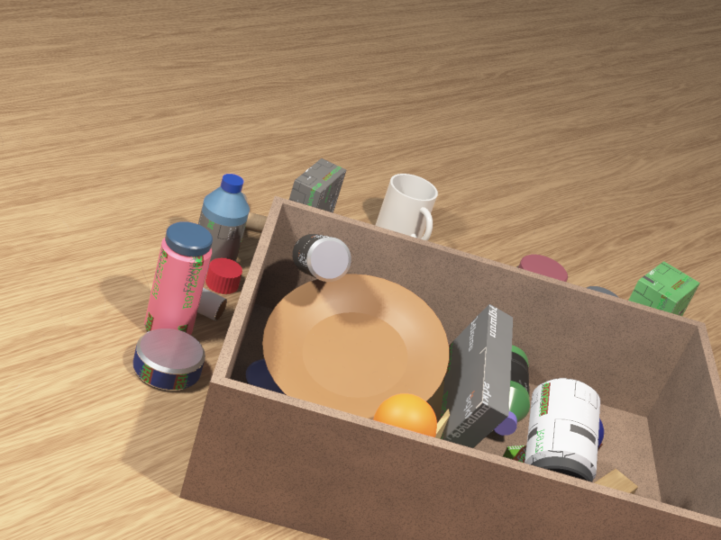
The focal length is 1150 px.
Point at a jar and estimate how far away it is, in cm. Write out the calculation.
Location: (179, 277)
Endpoints: (169, 327), (192, 222)
Size in pixels = √((192 - 169)² + (327 - 222)²) = 107 px
Physical size ≈ 13.8 cm
Depth = focal length · physical size / size in pixels = 1150 · 13.8 / 107 = 148.3 cm
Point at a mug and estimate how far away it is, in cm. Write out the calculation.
Location: (408, 206)
Endpoints: (385, 197), (431, 211)
Size in pixels = √((431 - 385)² + (211 - 197)²) = 48 px
Physical size ≈ 7.6 cm
Depth = focal length · physical size / size in pixels = 1150 · 7.6 / 48 = 182.1 cm
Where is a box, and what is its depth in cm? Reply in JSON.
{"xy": [478, 378], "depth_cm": 133.8}
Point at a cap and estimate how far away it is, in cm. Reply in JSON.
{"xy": [223, 275], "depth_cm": 157.9}
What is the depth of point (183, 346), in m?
1.42
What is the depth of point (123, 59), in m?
2.10
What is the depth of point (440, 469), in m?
1.20
